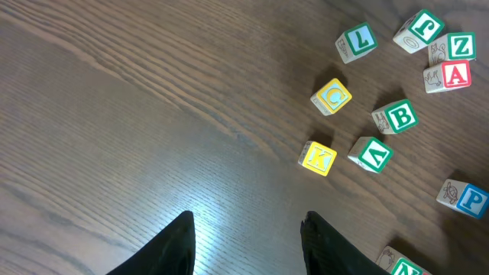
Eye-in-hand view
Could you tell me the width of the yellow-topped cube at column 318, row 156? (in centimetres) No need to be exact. About 3 cm.
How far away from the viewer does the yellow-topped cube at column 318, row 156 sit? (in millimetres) About 274 mm.
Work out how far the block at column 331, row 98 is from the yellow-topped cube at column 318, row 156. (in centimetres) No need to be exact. About 7 cm.
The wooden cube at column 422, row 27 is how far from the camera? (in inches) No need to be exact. About 11 in.
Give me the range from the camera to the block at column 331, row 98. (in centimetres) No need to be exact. About 27 cm.
